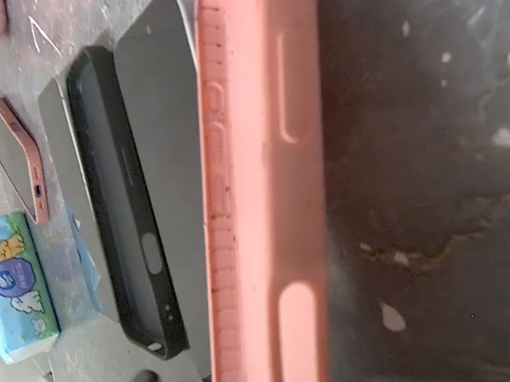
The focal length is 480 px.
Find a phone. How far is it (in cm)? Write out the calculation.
Pixel: (18, 153)
Opposite edges: (5, 100), (34, 222)
Size in pixels = sqrt((34 - 5)**2 + (222 - 100)**2) = 125 px
True size ~ 11.6 cm
Depth = focal length * true size / size in pixels = 480 * 11.6 / 125 = 44.5 cm
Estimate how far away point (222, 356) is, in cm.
13.0
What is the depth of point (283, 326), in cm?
7.1
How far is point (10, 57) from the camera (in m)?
0.408
